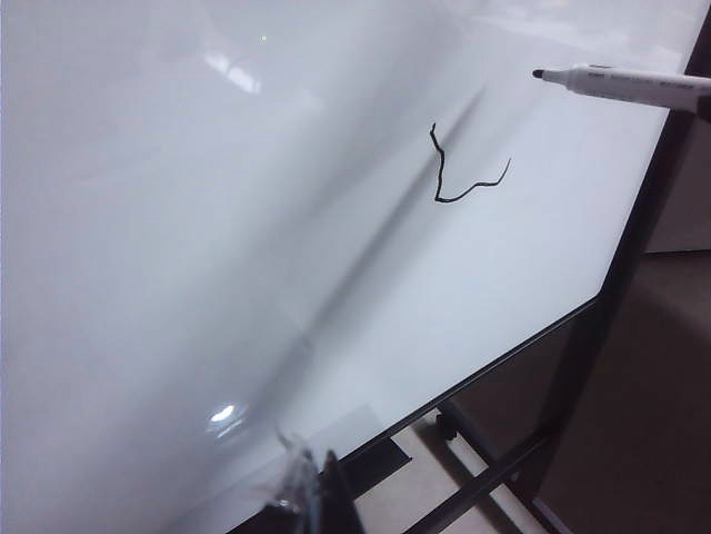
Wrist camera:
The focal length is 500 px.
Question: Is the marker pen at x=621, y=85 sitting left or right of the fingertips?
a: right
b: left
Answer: a

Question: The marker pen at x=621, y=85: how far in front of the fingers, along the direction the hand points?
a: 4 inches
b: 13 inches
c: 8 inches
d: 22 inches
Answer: c

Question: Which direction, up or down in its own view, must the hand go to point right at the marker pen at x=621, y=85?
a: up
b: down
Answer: a

